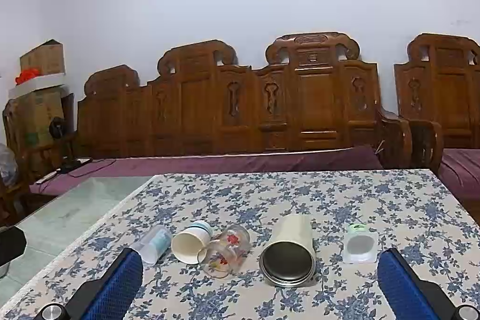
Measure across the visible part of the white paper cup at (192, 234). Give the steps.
True size ≈ 9.1 cm
Edge pixels: (181, 261), (199, 220)
Apparent size = √((199 − 181)² + (261 − 220)²) = 45 px
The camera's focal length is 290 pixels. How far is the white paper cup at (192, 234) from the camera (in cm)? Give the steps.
Depth = focal length × true size / apparent size = 290 × 9.1 / 45 = 58.6 cm
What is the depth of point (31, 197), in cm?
145.8
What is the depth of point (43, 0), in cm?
172.7
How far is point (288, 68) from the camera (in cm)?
154.3
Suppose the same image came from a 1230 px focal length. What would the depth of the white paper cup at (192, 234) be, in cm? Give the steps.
Depth = focal length × true size / apparent size = 1230 × 9.1 / 45 = 248.7 cm
